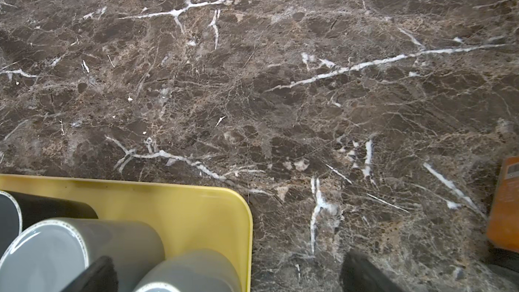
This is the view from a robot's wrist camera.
If the robot shifts sideways to the camera's right, does it go toward or away from the mug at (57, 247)? Answer: Away from.
If the wrist turned the camera away from the mug, would it be turning right or left? Answer: Right.
